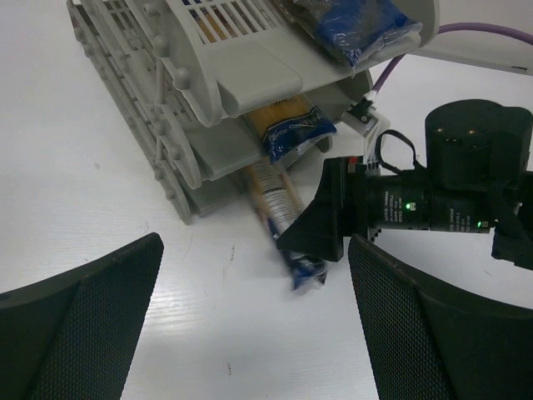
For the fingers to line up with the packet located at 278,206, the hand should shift 1.9 cm to the right.
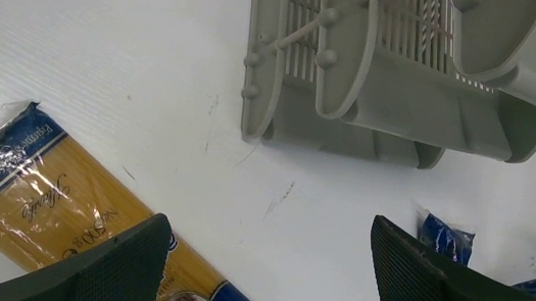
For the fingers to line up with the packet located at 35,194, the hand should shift 15.1 cm to the left.
